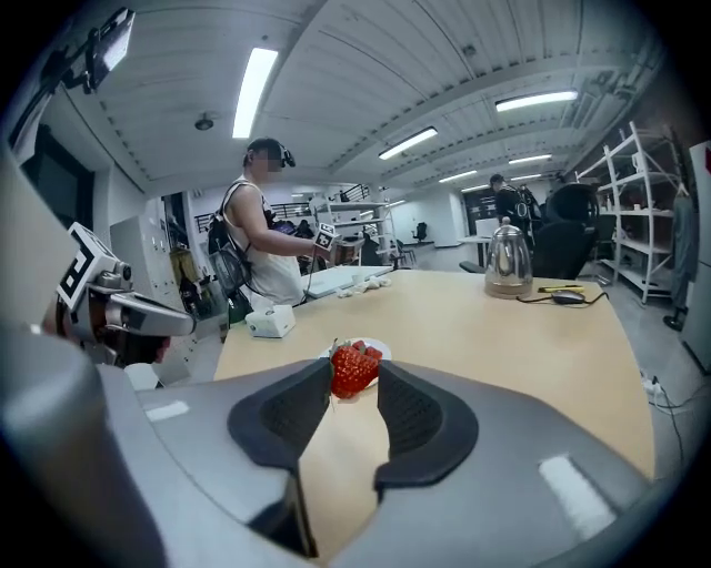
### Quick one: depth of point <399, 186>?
About 4921 mm

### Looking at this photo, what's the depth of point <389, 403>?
About 88 mm

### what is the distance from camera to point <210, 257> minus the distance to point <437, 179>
About -3972 mm

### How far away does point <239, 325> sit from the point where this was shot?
About 623 mm

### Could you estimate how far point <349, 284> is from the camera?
About 969 mm

